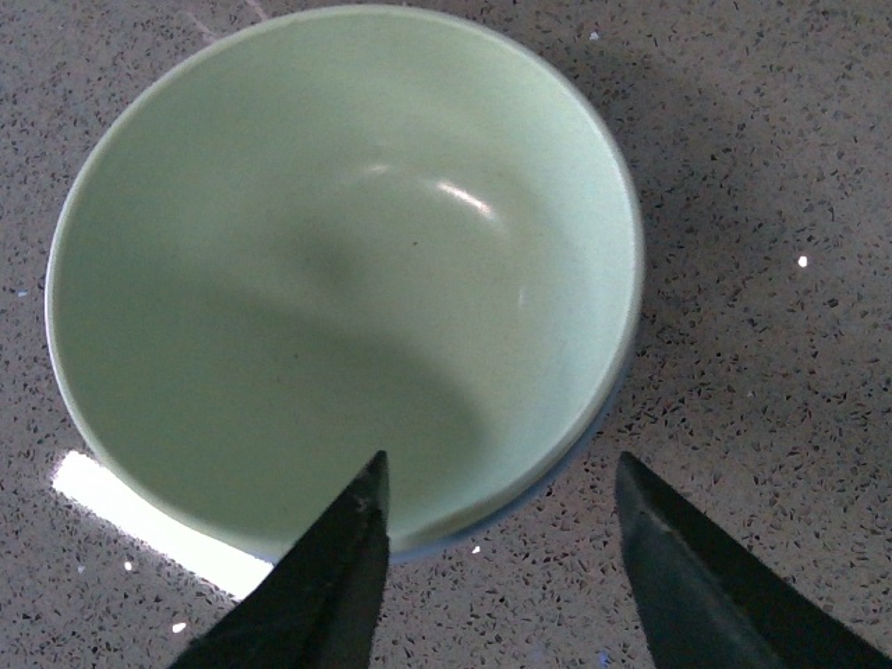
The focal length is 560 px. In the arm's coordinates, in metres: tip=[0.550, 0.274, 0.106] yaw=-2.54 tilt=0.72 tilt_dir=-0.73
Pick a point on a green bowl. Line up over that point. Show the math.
Green bowl: pixel (351, 240)
Spot straight below the gripper: (522, 453)
Offset right in the image ≈ -0.057 m
Offset up in the image ≈ 0.071 m
Image right, in the arm's axes = (cos(yaw), sin(yaw)) = (cos(-2.54), sin(-2.54)) = (-0.824, -0.566)
Image up, in the arm's axes = (-sin(yaw), cos(yaw)) = (0.566, -0.824)
Move = offset right × image right + offset up × image up = -0.057 × (-0.824, -0.566) + 0.071 × (0.566, -0.824) = (0.087, -0.026) m
Goal = tip + move = (0.550, 0.274) + (0.087, -0.026) = (0.637, 0.248) m
Distance to move = √(0.087² + (-0.026)²) = 0.091 m
Lined up to begin with (within 0.02 m)? 0.091 ≥ 0.02, so no
